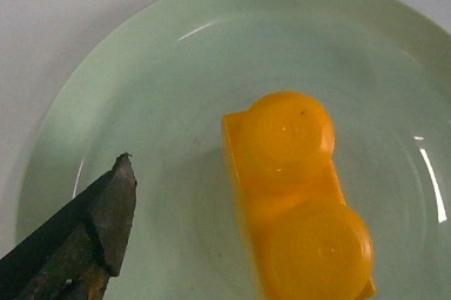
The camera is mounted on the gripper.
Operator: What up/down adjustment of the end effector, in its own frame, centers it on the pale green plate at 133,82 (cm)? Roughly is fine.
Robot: down: 2 cm
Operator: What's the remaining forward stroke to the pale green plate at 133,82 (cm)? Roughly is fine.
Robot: 8 cm
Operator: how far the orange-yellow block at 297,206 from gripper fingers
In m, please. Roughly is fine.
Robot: 0.03 m
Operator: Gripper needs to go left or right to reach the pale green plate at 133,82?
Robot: left
